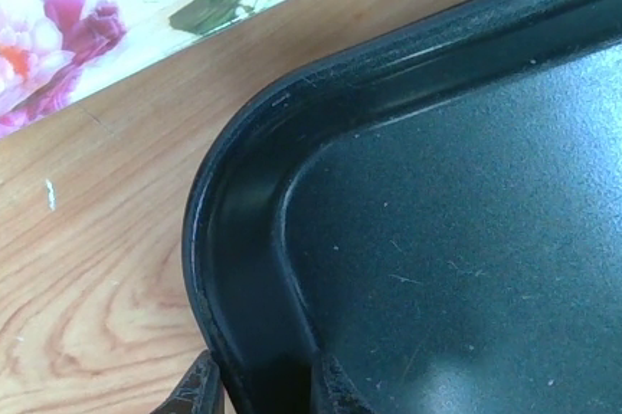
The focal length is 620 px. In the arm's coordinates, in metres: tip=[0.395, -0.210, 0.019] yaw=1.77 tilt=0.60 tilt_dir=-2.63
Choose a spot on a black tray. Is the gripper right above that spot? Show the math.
Black tray: at (532, 209)
Going straight down, the gripper lands at: (268, 365)
Offset right in the image ~ 0.055 m
Offset up in the image ~ 0.040 m
Image right, in the arm's axes = (cos(yaw), sin(yaw)) = (cos(1.77), sin(1.77)) = (-0.198, 0.980)
Image up, in the arm's axes = (-sin(yaw), cos(yaw)) = (-0.980, -0.198)
Move = offset right * image right + offset up * image up = 0.055 * (-0.198, 0.980) + 0.040 * (-0.980, -0.198) = (-0.050, 0.046) m
Goal = tip + move = (0.395, -0.210) + (-0.050, 0.046) = (0.345, -0.164) m
Distance to move = sqrt((-0.050)**2 + 0.046**2) = 0.068 m
Lined up (within 0.02 m)? 0.068 >= 0.02, so no
